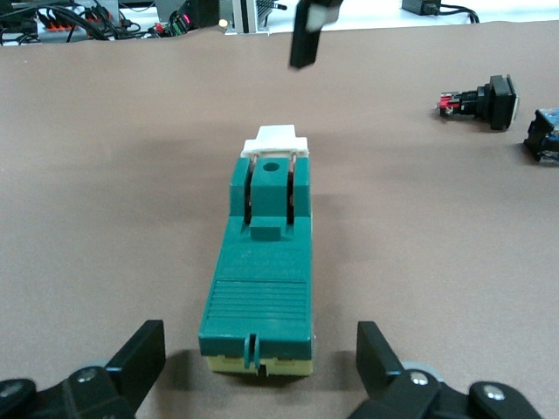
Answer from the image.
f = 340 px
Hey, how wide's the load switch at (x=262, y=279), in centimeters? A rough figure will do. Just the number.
4
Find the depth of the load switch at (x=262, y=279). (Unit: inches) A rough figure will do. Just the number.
6
